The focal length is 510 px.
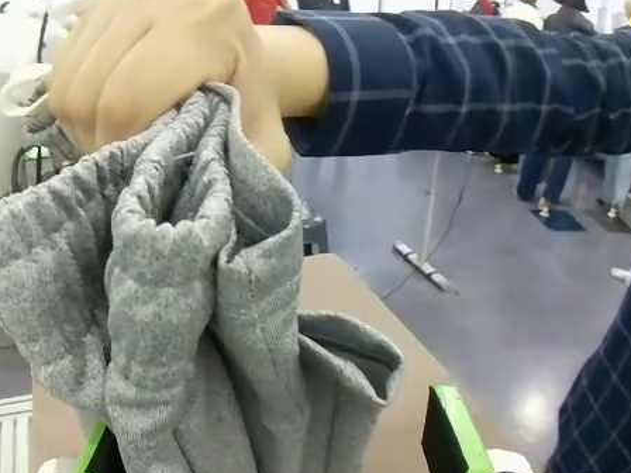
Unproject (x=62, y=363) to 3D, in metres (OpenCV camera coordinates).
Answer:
(-0.059, 0.030, 0.108)

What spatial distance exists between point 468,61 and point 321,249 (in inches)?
77.84

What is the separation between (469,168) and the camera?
163.07 inches

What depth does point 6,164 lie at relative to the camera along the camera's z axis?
0.355m

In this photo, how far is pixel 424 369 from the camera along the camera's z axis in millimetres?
730

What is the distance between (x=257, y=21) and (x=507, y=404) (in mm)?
3185

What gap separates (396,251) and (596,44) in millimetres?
2520

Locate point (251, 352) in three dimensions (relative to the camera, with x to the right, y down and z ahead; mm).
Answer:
(-15, 27, 117)

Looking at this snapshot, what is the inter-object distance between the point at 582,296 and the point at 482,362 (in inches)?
34.73

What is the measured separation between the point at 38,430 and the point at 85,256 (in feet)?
2.012

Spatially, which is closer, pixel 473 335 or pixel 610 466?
pixel 610 466

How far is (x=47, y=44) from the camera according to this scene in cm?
32.4

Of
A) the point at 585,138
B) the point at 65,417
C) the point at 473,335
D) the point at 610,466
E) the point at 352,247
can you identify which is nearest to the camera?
the point at 585,138

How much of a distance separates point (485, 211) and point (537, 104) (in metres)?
3.207

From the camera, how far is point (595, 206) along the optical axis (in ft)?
11.624

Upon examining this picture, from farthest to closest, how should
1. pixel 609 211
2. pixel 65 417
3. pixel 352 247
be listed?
1. pixel 609 211
2. pixel 352 247
3. pixel 65 417

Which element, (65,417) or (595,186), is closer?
(65,417)

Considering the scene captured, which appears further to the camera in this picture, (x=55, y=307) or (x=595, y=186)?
(x=595, y=186)

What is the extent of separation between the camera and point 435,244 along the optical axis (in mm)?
2946

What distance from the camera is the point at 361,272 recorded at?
265.5 centimetres

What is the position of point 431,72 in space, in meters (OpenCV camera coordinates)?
(0.072, -0.101, 0.299)

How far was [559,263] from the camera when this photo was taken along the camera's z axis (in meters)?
2.787

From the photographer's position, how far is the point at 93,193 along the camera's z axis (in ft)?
0.376
